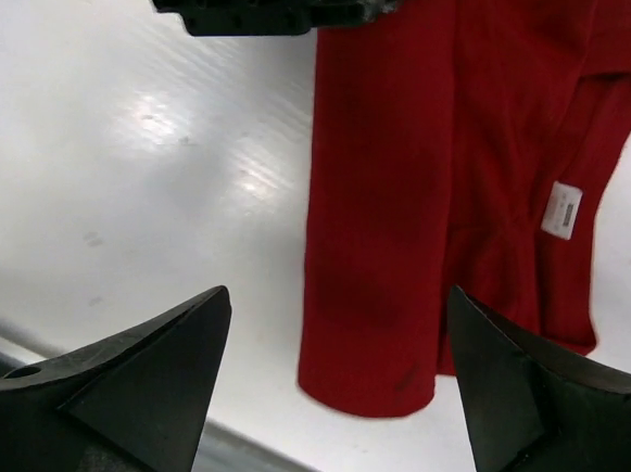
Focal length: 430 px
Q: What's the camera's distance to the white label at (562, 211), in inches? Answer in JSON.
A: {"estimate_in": 9.4}
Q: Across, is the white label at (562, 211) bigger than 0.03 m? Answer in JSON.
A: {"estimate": false}
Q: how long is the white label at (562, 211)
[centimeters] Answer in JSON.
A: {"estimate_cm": 2.9}
